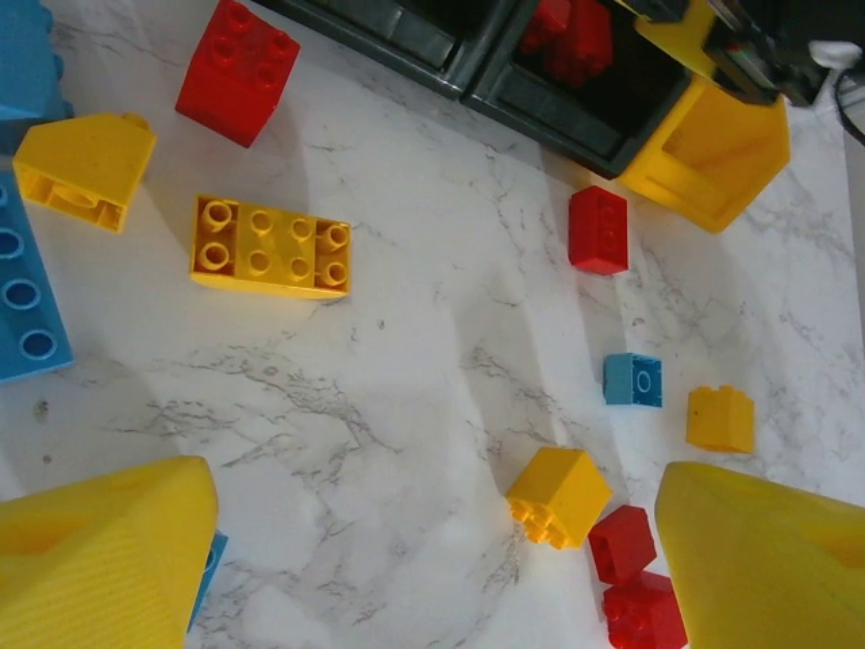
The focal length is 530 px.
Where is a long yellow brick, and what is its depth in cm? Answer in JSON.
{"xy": [270, 246], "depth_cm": 20.8}
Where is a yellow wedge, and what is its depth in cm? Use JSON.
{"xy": [84, 169], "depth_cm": 16.5}
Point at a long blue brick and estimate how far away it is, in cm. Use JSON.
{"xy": [20, 291], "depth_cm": 16.1}
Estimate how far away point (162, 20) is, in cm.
21.6
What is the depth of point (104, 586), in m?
0.066
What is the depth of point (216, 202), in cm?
19.5
